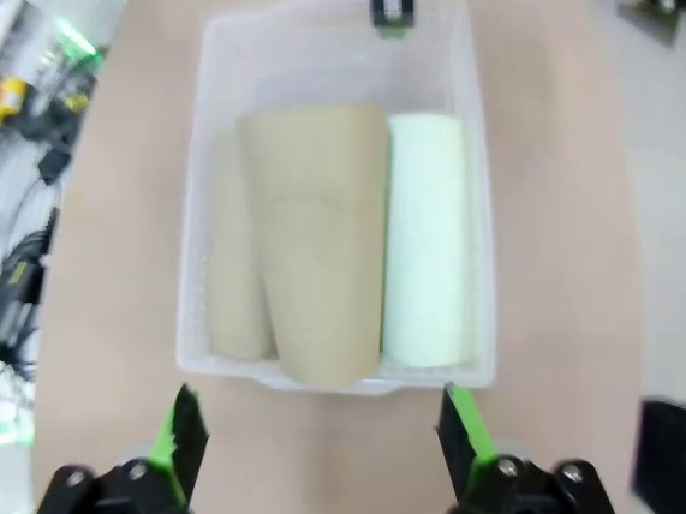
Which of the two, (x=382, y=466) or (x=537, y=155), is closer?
(x=382, y=466)

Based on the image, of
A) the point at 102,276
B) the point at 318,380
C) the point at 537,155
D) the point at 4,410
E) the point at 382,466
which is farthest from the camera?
the point at 4,410

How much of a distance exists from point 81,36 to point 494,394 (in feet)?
2.661

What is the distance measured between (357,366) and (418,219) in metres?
0.095

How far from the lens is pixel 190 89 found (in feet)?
1.400

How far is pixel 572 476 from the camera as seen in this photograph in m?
0.089

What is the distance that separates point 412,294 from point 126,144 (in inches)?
13.97

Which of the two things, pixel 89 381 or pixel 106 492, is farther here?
pixel 89 381

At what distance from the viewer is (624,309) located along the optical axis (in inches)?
12.23

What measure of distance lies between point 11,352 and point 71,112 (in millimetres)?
414

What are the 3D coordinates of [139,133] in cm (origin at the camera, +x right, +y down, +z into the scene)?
(-21.9, -13.5, 42.6)

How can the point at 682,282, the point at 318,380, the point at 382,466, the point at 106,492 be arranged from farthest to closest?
the point at 682,282 → the point at 382,466 → the point at 318,380 → the point at 106,492

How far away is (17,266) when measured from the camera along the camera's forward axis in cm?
54.5

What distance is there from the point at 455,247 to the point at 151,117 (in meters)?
0.354

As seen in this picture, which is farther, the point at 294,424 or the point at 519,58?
the point at 519,58

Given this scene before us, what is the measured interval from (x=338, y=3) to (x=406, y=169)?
166 mm

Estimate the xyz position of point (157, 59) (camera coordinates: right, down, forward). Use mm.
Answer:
(-217, -236, 448)

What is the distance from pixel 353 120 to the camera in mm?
216

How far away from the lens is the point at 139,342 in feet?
1.214

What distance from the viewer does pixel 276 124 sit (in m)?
0.217

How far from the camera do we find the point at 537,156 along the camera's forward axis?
35.1 cm

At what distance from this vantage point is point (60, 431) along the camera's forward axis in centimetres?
36.1

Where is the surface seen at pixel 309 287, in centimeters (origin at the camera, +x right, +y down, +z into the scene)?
(-1.8, 1.7, 23.4)
